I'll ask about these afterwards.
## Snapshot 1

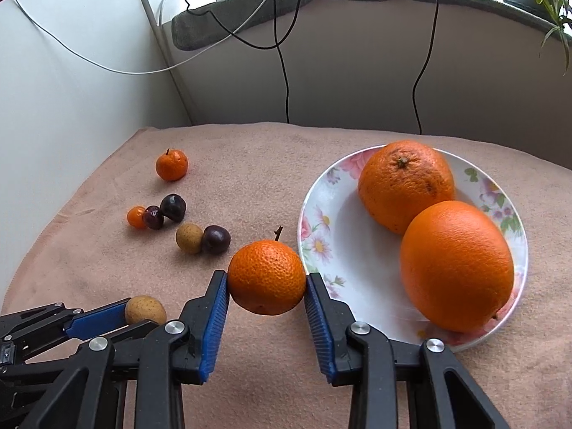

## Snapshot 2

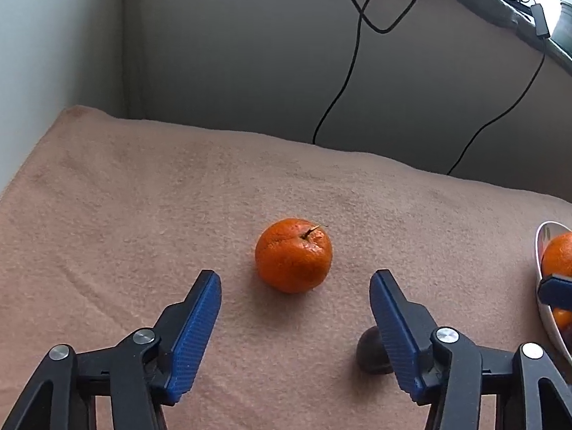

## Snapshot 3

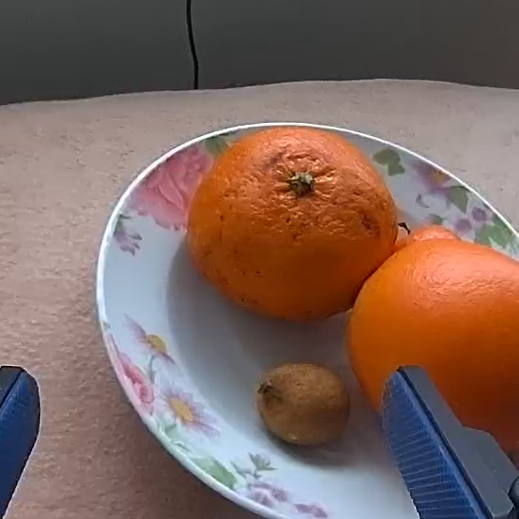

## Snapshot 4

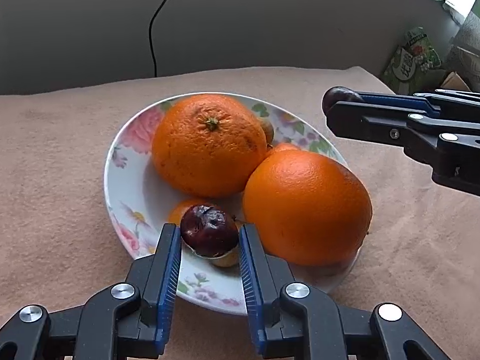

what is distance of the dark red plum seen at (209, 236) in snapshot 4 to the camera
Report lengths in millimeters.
114 millimeters.
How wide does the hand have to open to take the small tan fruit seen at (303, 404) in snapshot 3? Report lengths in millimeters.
30 millimeters.
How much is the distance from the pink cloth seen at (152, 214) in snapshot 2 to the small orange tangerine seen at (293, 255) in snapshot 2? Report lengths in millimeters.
91 millimeters.
